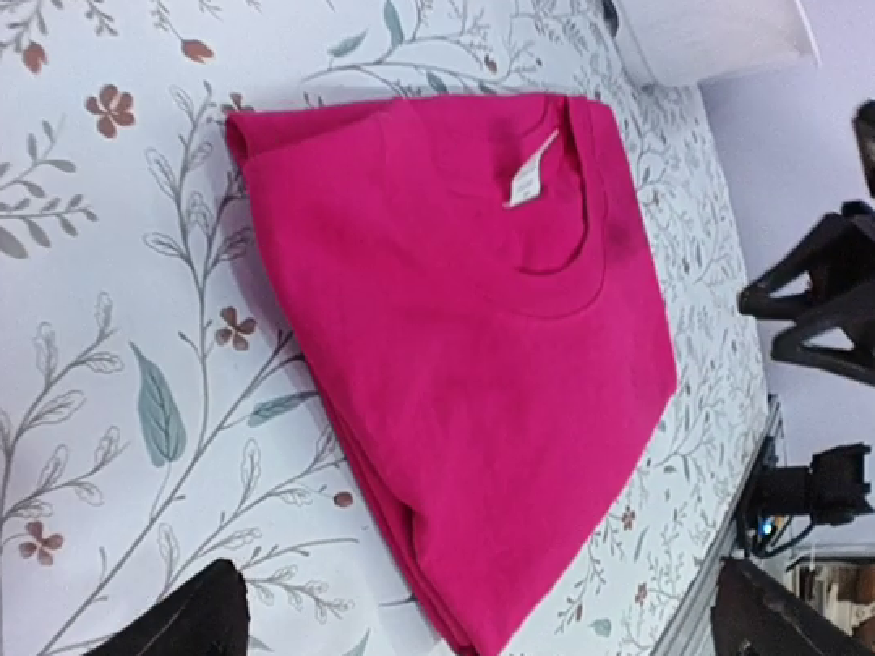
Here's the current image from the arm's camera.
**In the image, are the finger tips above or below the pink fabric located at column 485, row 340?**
below

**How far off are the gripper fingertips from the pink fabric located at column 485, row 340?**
~12.7 centimetres

